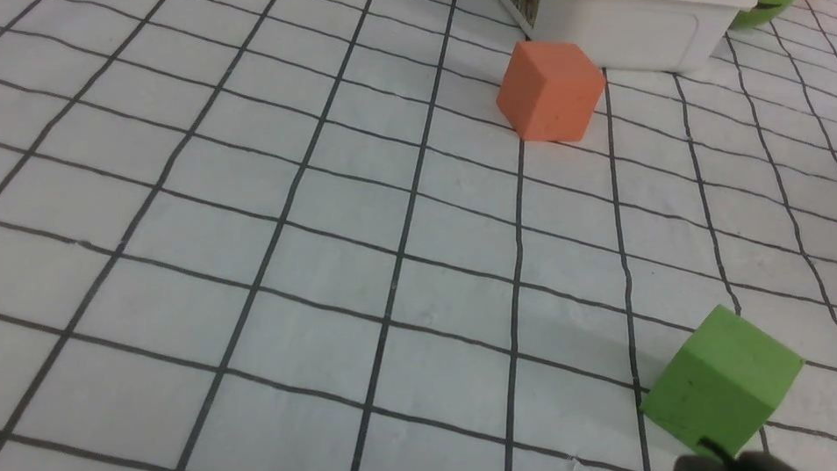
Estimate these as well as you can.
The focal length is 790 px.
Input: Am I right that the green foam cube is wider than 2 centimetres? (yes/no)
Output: yes
